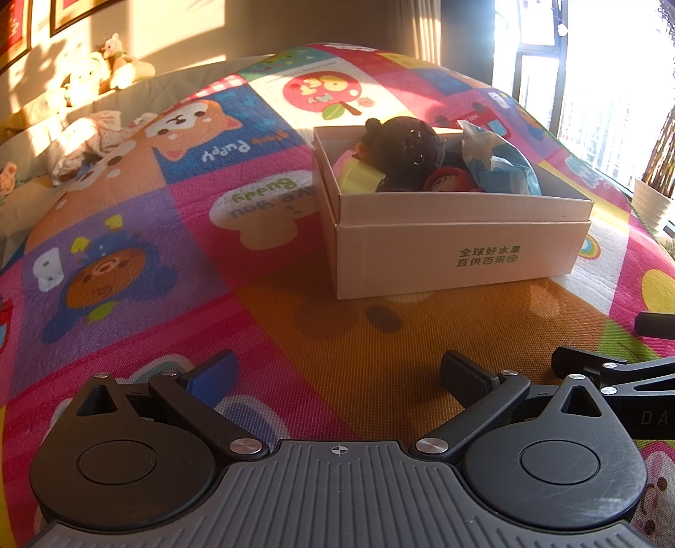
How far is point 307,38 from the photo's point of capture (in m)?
1.06

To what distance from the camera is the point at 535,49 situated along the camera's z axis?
195.6 centimetres

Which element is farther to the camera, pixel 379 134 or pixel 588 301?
pixel 379 134

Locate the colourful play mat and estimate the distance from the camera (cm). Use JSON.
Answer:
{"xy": [261, 320], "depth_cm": 18.0}

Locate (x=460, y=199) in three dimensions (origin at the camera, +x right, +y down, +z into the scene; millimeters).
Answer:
(66, -43, 159)

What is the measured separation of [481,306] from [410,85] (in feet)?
1.54

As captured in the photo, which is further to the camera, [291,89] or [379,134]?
[291,89]

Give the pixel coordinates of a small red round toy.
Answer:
[447,181]

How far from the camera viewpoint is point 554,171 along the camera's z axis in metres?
0.45

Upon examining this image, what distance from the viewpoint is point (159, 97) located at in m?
0.92

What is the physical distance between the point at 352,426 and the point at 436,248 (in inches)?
4.24

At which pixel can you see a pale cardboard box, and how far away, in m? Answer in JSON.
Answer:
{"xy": [463, 261], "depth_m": 0.185}

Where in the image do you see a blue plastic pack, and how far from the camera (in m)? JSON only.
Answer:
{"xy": [497, 168], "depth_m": 0.189}

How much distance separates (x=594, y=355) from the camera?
108 millimetres

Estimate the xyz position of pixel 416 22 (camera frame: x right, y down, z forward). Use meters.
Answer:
(0.252, -0.829, 0.752)

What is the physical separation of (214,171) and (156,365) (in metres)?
0.26

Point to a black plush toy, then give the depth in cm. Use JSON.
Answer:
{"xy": [406, 147], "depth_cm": 24.6}

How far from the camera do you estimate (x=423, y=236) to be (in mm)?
169

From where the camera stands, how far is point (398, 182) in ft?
0.86

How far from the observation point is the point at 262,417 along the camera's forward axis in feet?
0.43

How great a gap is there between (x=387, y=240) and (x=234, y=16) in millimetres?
1441

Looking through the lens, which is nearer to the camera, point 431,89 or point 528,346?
point 528,346
